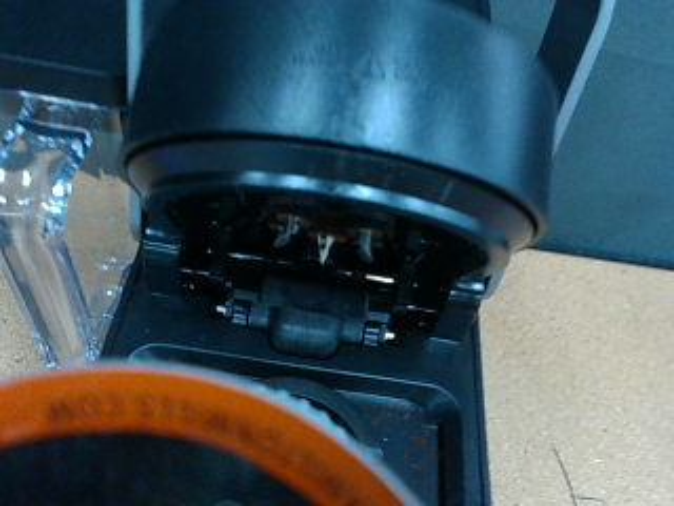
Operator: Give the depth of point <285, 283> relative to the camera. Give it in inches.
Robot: 7.6 inches
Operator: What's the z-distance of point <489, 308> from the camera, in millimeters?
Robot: 566 millimeters
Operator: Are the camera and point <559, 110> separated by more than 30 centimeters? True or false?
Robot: false
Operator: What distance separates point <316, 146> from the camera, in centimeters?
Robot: 12.1 centimeters
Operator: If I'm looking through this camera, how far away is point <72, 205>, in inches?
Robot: 9.3 inches
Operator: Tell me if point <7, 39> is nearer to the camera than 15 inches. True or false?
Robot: true
